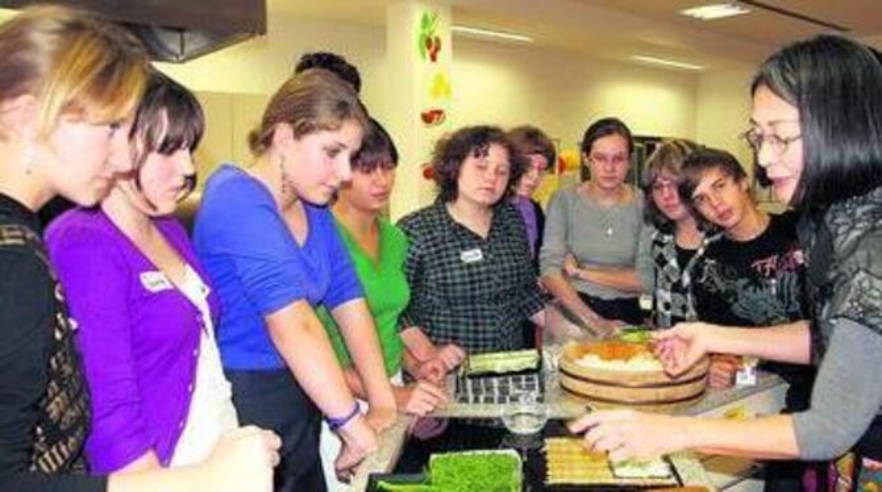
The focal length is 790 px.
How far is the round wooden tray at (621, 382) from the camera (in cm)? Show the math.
Endpoints: (558, 364), (707, 383)
True span ≈ 30.4 cm
Span in pixels = √((707 - 558)² + (383 - 364)²) = 150 px
Distance = focal length · true span / span in pixels = 790 · 30.4 / 150 = 160.1 cm
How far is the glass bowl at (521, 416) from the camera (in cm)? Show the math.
Endpoints: (500, 417), (548, 417)
True span ≈ 8.6 cm
Span in pixels = 548 - 500 = 48 px
Distance = focal length · true span / span in pixels = 790 · 8.6 / 48 = 141.5 cm
